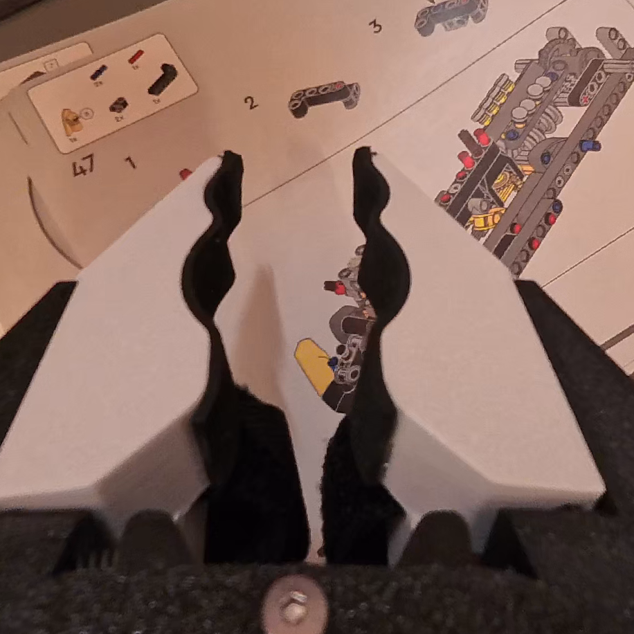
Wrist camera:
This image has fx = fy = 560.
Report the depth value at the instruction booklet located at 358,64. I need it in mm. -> 197 mm.
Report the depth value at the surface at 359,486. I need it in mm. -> 183 mm.
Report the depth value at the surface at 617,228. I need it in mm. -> 187 mm.
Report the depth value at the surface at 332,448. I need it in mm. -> 183 mm.
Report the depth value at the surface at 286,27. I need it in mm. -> 200 mm.
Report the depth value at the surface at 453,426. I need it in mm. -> 74 mm.
